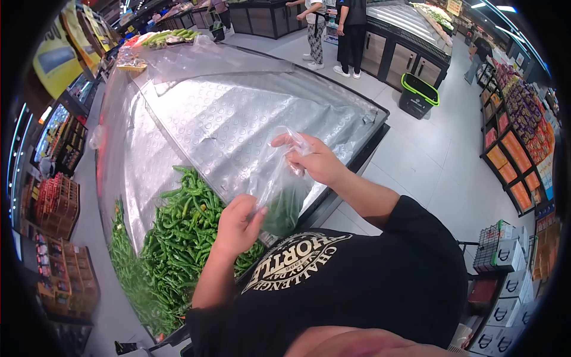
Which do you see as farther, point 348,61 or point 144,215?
point 348,61

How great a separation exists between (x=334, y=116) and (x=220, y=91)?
1.526ft

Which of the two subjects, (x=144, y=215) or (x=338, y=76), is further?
(x=338, y=76)

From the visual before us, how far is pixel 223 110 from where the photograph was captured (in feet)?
1.992

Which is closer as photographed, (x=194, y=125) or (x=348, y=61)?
(x=194, y=125)

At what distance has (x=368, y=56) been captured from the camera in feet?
6.219

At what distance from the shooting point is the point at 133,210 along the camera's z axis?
1.575 feet

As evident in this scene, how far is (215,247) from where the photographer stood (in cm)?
33.6

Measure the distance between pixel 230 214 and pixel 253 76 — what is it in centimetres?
72.0

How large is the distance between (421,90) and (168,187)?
2.513 meters

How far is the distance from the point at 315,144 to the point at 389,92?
7.792 ft

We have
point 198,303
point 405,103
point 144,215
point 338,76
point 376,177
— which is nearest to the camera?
point 198,303

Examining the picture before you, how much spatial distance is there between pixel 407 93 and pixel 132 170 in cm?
241.9

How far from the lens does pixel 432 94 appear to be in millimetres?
1519

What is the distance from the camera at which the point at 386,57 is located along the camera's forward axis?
1.712 metres

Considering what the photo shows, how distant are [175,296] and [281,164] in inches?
23.38

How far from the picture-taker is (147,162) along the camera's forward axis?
50.6cm

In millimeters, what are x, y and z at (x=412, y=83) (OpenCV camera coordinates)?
(1525, -1134, 1636)

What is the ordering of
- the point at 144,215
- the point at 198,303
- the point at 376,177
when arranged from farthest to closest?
1. the point at 376,177
2. the point at 144,215
3. the point at 198,303

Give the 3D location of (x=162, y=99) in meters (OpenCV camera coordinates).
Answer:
(-0.476, -0.294, 0.533)

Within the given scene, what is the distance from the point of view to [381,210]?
0.363m

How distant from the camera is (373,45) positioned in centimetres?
169.3

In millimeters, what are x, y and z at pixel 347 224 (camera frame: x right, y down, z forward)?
(520, 415, 1496)
